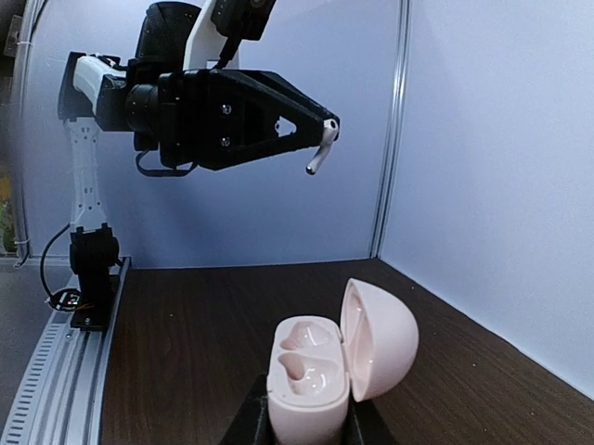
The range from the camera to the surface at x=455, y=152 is seventy centimetres.
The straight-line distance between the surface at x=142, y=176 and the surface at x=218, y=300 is thirty-four centimetres.
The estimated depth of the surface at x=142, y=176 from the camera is sixty-seven centimetres.
